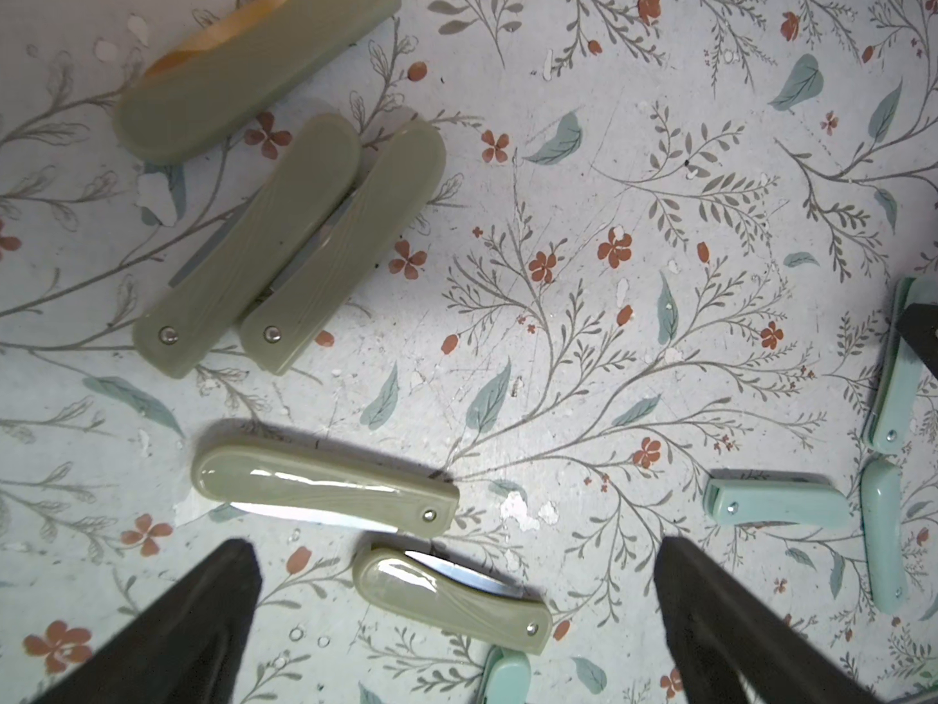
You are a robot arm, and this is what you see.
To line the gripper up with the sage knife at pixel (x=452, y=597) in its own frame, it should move 0.3 in left and 3.7 in down.
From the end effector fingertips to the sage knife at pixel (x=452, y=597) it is 4.3 in.
